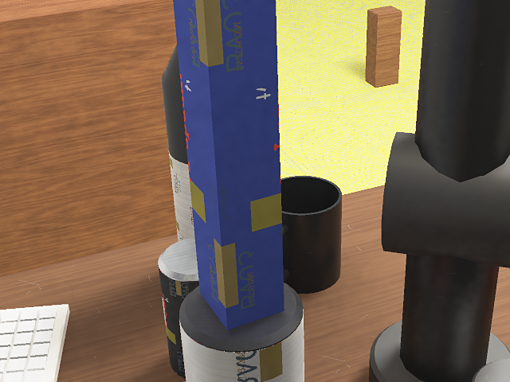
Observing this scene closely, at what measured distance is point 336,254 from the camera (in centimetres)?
83.7

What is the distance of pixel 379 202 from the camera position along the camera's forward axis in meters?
1.000

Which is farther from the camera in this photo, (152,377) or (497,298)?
(497,298)

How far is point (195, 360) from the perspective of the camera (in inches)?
17.81

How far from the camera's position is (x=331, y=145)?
301.8 cm

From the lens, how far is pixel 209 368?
44.7 centimetres

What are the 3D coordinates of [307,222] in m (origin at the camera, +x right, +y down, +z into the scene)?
(0.054, 0.032, 0.795)

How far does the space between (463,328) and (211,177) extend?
0.319 m

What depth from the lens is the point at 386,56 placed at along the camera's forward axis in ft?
11.314

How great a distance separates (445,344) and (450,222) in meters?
0.124

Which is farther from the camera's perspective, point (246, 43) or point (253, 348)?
point (253, 348)

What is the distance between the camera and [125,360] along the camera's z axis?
0.758 meters

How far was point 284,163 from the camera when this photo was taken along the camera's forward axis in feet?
9.514

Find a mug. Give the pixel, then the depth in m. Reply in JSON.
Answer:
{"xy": [311, 233], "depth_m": 0.802}

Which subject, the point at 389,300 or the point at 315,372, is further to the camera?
the point at 389,300

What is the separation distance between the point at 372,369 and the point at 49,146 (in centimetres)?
151.9

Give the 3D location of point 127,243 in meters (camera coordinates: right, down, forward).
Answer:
(-0.369, 0.151, 2.258)

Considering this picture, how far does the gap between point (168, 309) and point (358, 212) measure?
359 millimetres
